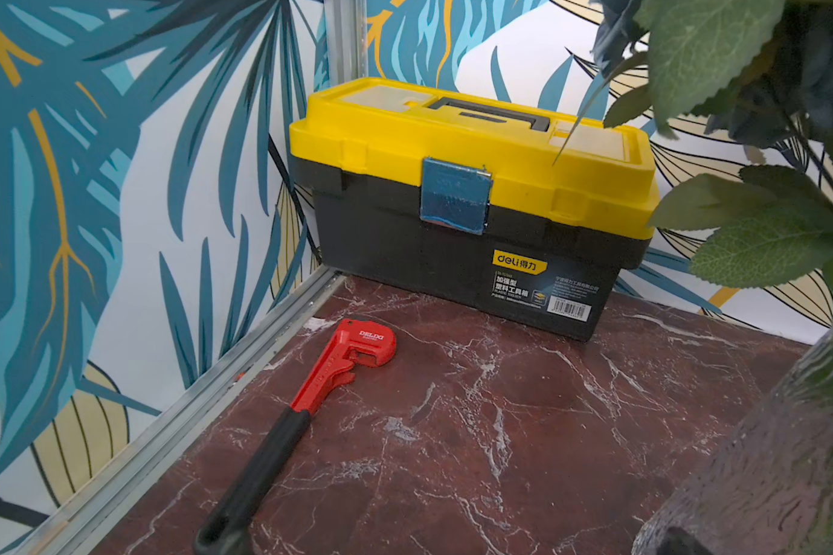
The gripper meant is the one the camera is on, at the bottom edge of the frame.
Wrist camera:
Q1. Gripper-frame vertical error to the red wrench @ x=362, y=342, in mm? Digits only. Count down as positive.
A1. 105

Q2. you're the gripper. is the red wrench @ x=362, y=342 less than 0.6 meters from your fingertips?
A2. Yep

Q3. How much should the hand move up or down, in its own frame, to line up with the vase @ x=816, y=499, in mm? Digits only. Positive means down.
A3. 54

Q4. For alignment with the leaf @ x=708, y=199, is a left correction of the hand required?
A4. Nope

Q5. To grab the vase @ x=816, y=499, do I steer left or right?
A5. right

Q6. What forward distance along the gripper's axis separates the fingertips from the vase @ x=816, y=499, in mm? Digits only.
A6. 57

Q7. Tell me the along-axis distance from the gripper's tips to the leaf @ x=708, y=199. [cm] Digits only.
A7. 11.0

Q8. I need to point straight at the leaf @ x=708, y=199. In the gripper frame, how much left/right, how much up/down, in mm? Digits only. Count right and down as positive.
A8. (106, -52)

